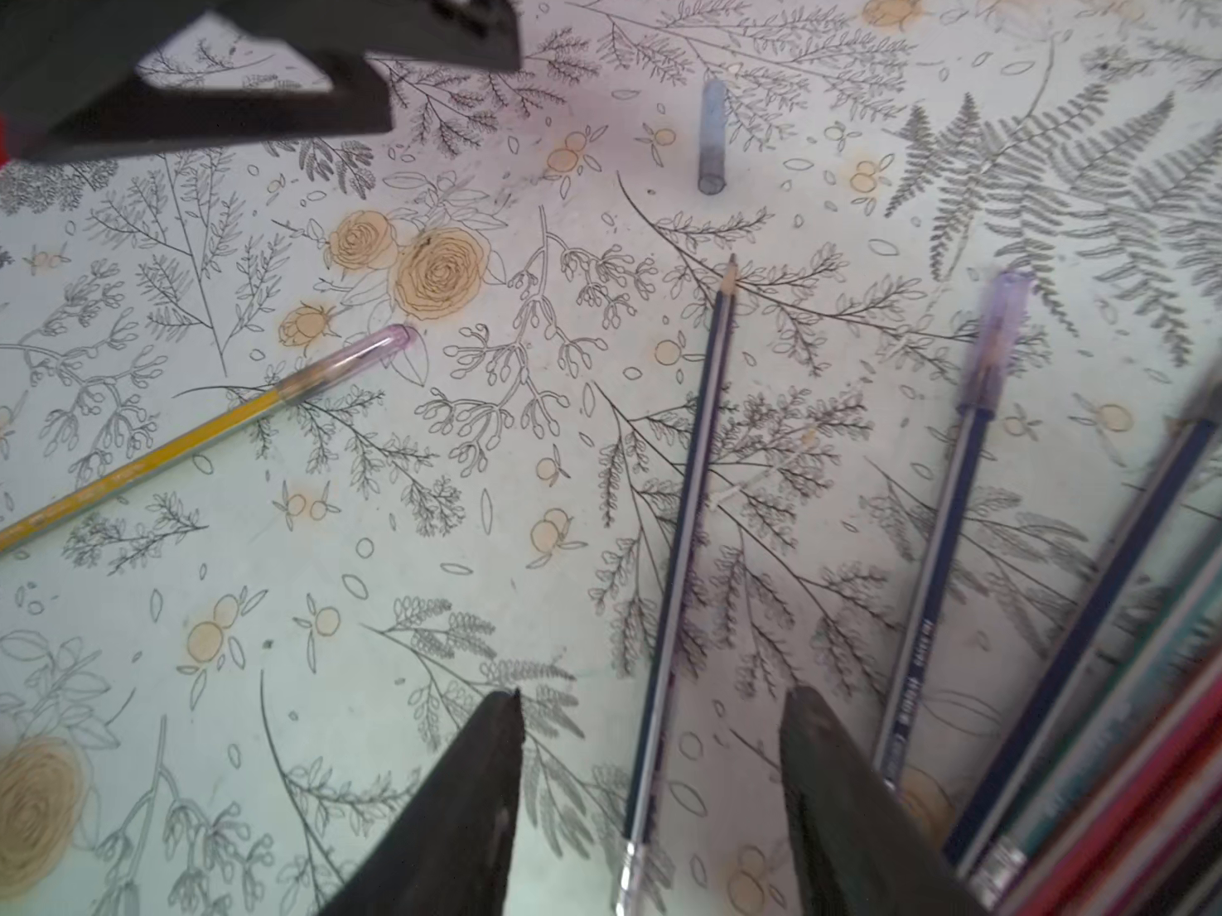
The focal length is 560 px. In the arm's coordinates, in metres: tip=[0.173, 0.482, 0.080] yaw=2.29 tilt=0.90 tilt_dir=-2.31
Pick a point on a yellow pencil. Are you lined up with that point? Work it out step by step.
Yellow pencil: at (394, 338)
Spot straight below the gripper: (684, 711)
Error right in the image: about -0.101 m
Error up in the image: about 0.112 m
Image right, in the arm's axes = (cos(yaw), sin(yaw)) = (cos(2.29), sin(2.29)) = (-0.659, 0.752)
Image up, in the arm's axes = (-sin(yaw), cos(yaw)) = (-0.752, -0.659)
Move = error right * image right + error up * image up = -0.101 * (-0.659, 0.752) + 0.112 * (-0.752, -0.659) = (-0.018, -0.150) m
Goal = tip + move = (0.173, 0.482) + (-0.018, -0.150) = (0.155, 0.332) m
Length of the move = sqrt((-0.018)^2 + (-0.150)^2) = 0.151 m
Lined up (within 0.02 m)? 0.151 >= 0.02, so no
